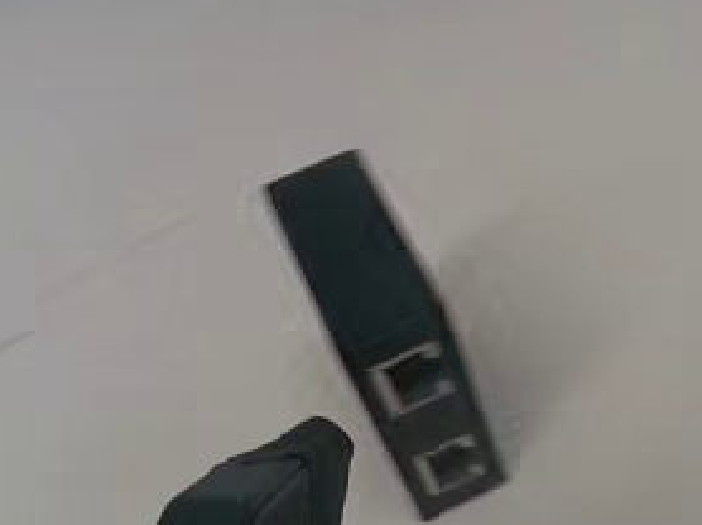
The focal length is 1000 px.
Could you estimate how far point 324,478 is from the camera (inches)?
3.6 inches
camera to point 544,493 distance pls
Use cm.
17.3 centimeters
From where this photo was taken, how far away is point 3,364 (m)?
0.255 meters
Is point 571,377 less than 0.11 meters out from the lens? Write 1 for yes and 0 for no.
0
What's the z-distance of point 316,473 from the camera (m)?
0.089 meters
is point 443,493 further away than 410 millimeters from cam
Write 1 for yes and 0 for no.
0
